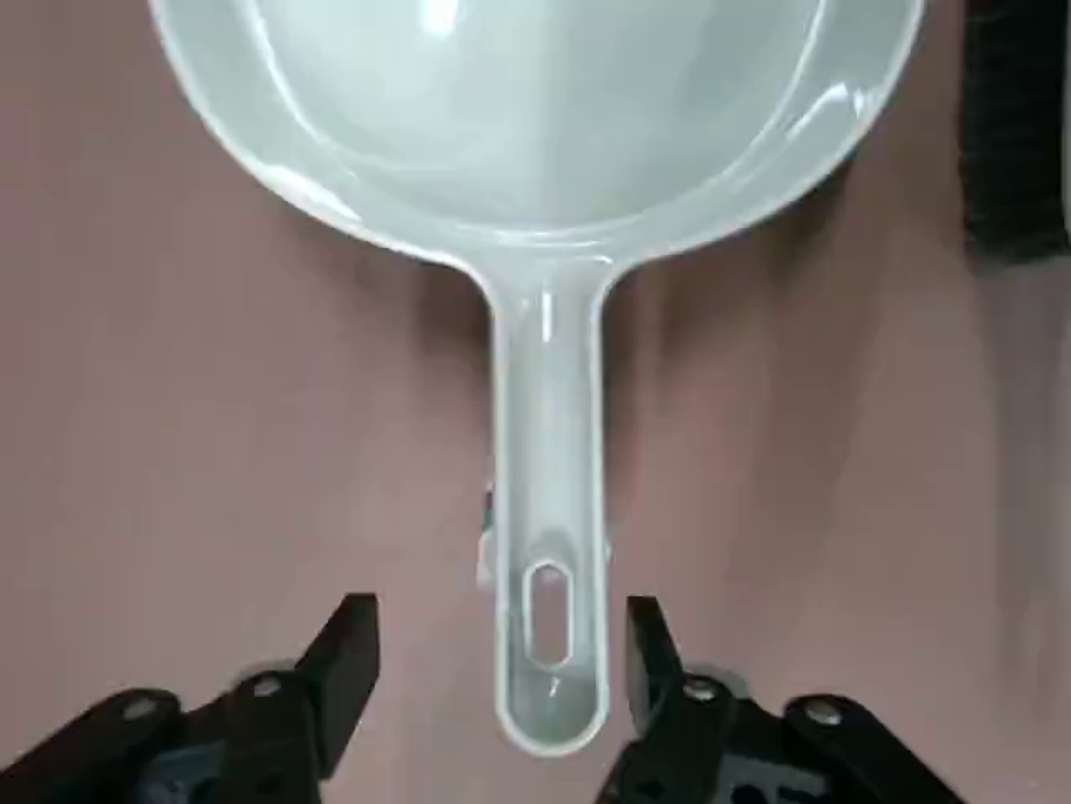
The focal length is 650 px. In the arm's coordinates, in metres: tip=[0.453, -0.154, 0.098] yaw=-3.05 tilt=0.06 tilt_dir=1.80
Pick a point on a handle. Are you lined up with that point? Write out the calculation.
Handle: pixel (548, 503)
Spot straight below the gripper: (505, 614)
Error right in the picture ≈ 0.011 m
Error up in the picture ≈ 0.025 m
Picture right, in the arm's axes = (cos(yaw), sin(yaw)) = (cos(-3.05), sin(-3.05)) = (-0.996, -0.091)
Picture up, in the arm's axes = (-sin(yaw), cos(yaw)) = (0.091, -0.996)
Move = error right × picture right + error up × picture up = 0.011 × (-0.996, -0.091) + 0.025 × (0.091, -0.996) = (-0.009, -0.026) m
New position = tip + move = (0.453, -0.154) + (-0.009, -0.026) = (0.444, -0.180) m
Length of the move = √((-0.009)² + (-0.026)²) = 0.028 m
Lined up (within 0.02 m)? 0.028 ≥ 0.02, so no
